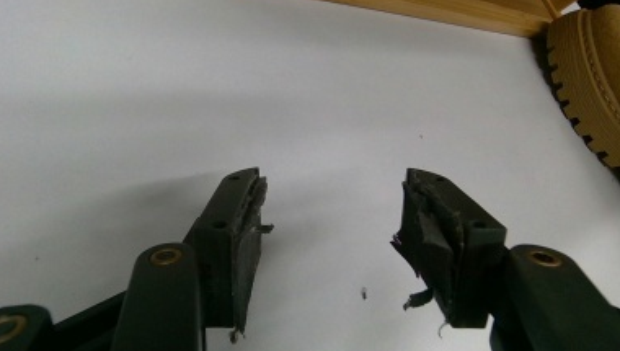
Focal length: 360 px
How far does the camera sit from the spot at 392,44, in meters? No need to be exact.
0.23 meters
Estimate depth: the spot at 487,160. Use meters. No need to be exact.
0.24 meters
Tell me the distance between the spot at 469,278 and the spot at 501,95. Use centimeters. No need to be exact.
25 centimeters
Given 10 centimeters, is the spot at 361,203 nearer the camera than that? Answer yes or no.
no
